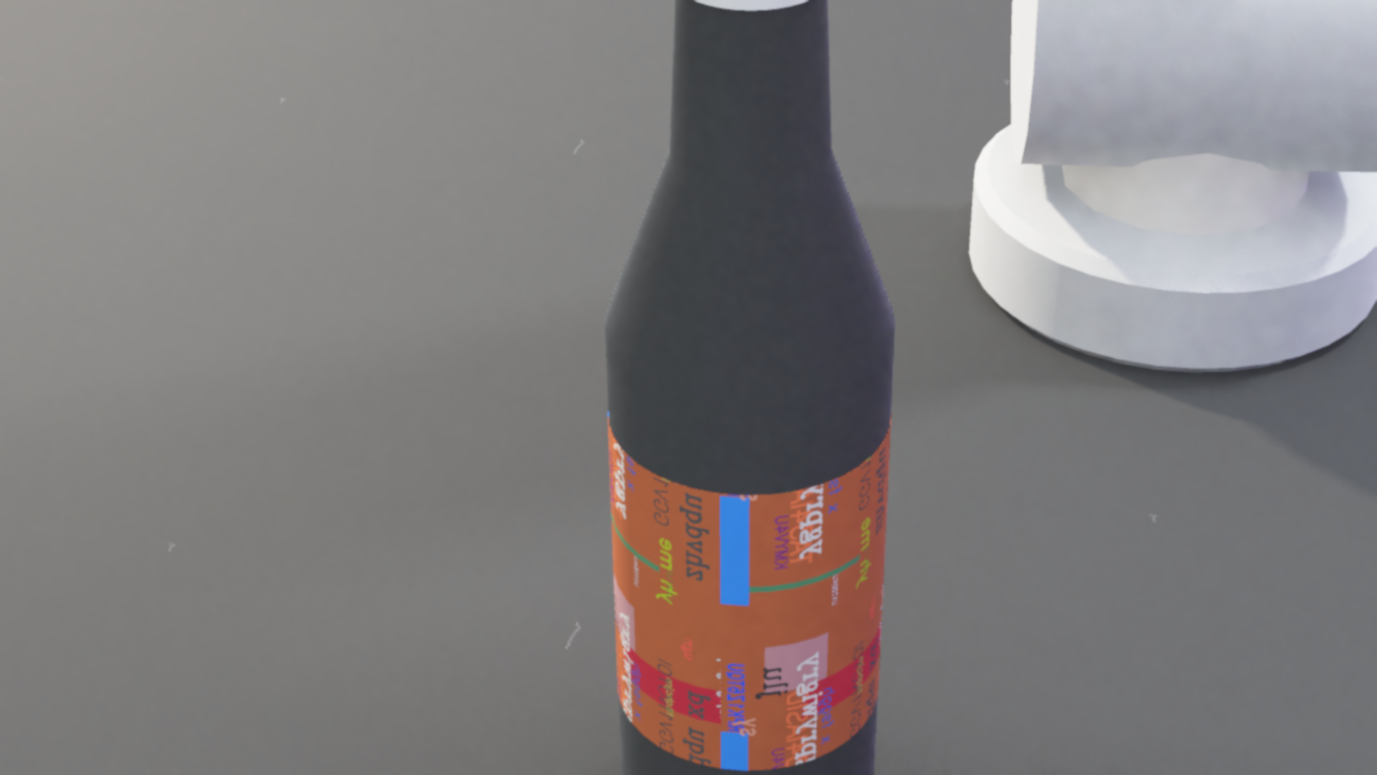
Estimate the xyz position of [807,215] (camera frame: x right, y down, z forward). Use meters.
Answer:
(0.023, -0.033, 0.442)

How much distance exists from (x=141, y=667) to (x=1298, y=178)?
37.8 cm

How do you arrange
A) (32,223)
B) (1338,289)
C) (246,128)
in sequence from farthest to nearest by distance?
(246,128), (32,223), (1338,289)

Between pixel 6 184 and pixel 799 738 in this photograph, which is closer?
pixel 799 738

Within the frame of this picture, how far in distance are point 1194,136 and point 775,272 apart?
27.5 cm

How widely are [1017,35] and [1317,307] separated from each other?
12.8cm

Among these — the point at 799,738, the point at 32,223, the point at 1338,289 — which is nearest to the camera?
the point at 799,738

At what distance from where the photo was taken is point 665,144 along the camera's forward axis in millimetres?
832

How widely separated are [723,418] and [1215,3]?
0.27m

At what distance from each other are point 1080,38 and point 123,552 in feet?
1.01

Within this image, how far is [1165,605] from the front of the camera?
611mm

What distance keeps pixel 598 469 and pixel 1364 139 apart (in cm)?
24.5

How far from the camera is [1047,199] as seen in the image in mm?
724

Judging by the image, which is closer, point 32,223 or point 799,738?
point 799,738

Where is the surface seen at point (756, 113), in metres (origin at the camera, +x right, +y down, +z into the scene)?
(0.013, -0.051, 0.430)

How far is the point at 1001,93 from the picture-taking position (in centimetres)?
86.3

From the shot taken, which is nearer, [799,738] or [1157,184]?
[799,738]

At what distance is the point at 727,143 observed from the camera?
43.4 centimetres

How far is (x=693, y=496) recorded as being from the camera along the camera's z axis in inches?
18.27

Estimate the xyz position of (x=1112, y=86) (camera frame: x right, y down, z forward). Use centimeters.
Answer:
(12.3, -8.8, 66.6)

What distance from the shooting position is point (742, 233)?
0.44 meters

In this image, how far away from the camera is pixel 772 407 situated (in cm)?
44.9

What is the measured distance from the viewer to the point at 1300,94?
2.179 ft
